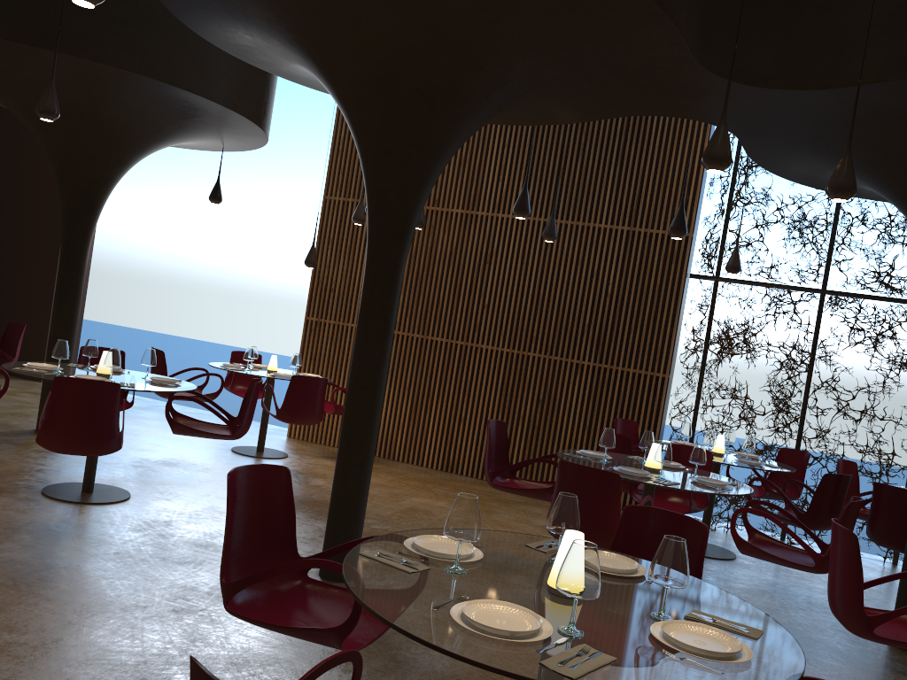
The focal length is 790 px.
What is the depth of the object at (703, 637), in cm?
260.8
